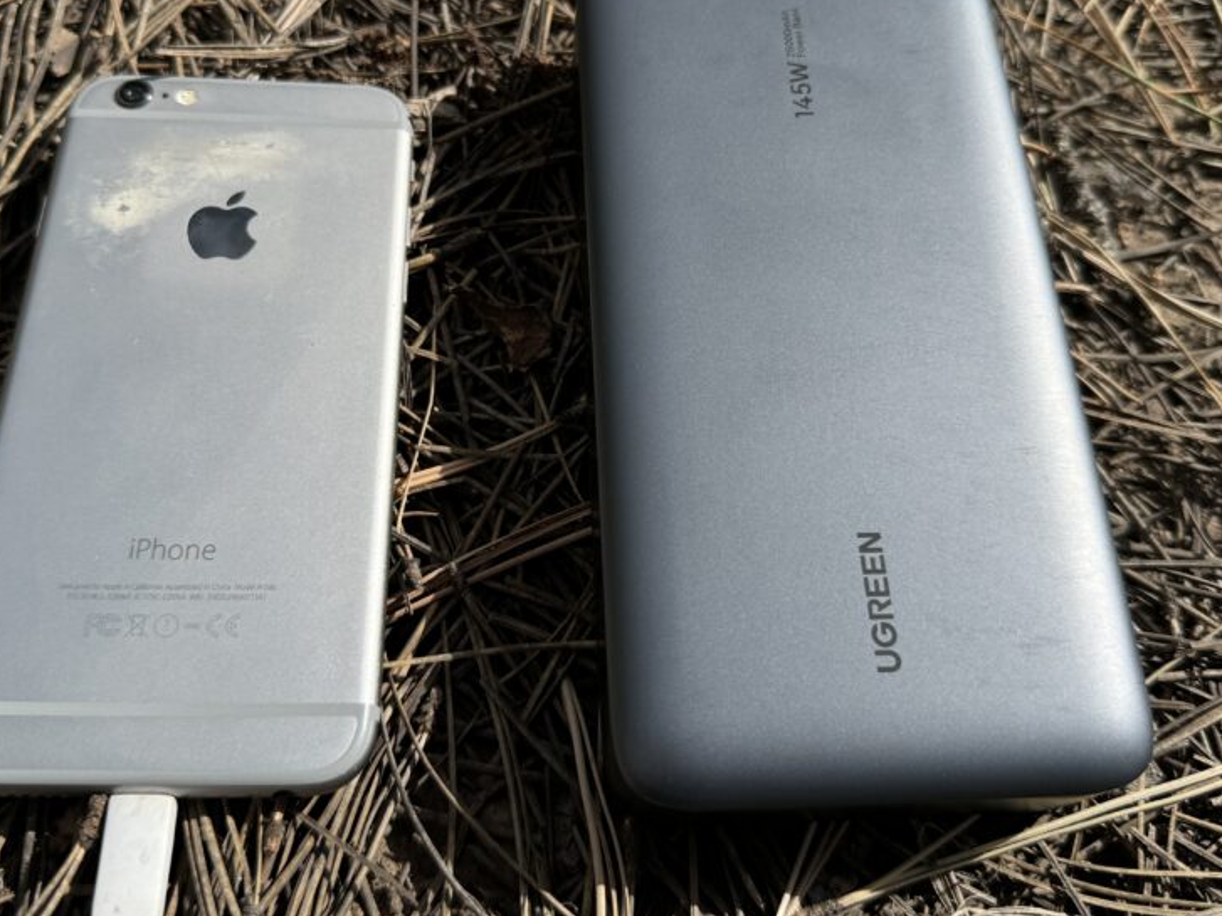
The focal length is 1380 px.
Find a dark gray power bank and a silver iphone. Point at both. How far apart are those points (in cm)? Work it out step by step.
Dark gray power bank: pixel (836, 404), depth ≈ 23.1 cm
Silver iphone: pixel (192, 454), depth ≈ 23.7 cm
Offset across the image ≈ 11.0 cm
Depth offset = 23.7 − 23.1 = 0.6 cm
Total distance = √(offset across the image² + depth offset²) = √(11.0² + 0.6²) = 11.0 cm
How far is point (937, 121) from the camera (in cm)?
25.9
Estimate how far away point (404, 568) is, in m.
0.245
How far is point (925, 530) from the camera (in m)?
0.223
